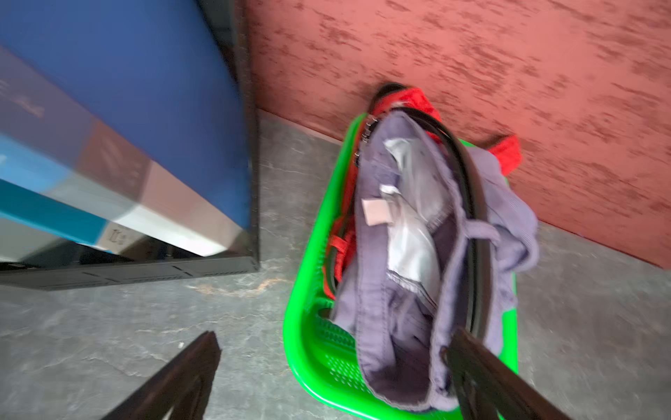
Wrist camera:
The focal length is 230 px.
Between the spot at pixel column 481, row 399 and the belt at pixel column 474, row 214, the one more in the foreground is the spot at pixel column 481, row 399.
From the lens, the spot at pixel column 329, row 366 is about 26.8 cm away.
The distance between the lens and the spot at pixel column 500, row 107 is 33.9 cm.
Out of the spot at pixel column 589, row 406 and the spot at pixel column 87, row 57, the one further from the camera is the spot at pixel column 589, row 406.
